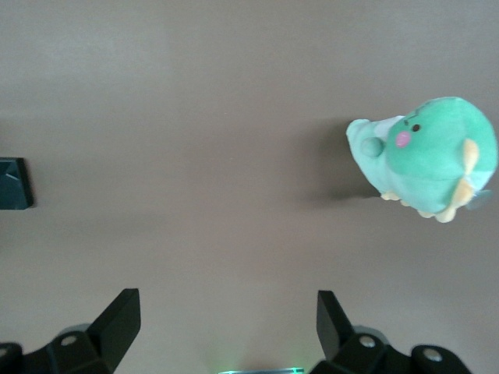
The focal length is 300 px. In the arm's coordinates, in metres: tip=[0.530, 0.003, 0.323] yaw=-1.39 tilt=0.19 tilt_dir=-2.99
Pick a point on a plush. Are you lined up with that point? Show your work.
Plush: at (429, 159)
Where the gripper would land: (243, 163)
Offset right in the image ≈ 0.191 m
Offset up in the image ≈ 0.042 m
Image right, in the arm's axes = (cos(yaw), sin(yaw)) = (cos(-1.39), sin(-1.39)) = (0.180, -0.984)
Image up, in the arm's axes = (-sin(yaw), cos(yaw)) = (0.984, 0.180)
Move = offset right · image right + offset up · image up = 0.191 · (0.180, -0.984) + 0.042 · (0.984, 0.180) = (0.076, -0.180) m
Target = tip + move = (0.530, 0.003) + (0.076, -0.180) = (0.606, -0.177) m
Distance to move = √(0.076² + (-0.180)²) = 0.195 m
Lined up (within 0.02 m)? 0.195 ≥ 0.02, so no
